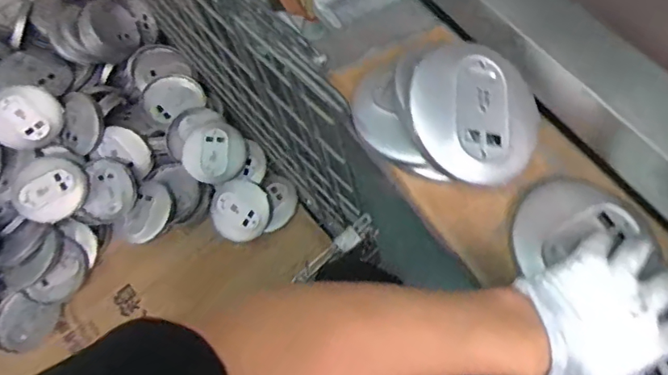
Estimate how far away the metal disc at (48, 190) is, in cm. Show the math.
Edge pixels: (9, 189), (88, 189)
True span ≈ 16.2 cm
Apparent span = 88 - 9 = 79 px
Focal length ≈ 500 px
Depth = focal length · true span / apparent span = 500 · 16.2 / 79 = 102.5 cm
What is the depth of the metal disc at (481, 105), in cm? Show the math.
Edge pixels: (473, 43), (473, 185)
True span ≈ 13.0 cm
Apparent span = 185 - 43 = 142 px
Depth = focal length · true span / apparent span = 500 · 13.0 / 142 = 45.8 cm
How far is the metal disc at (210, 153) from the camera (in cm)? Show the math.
Edge pixels: (181, 153), (247, 153)
True span ≈ 14.6 cm
Apparent span = 247 - 181 = 66 px
Depth = focal length · true span / apparent span = 500 · 14.6 / 66 = 110.6 cm
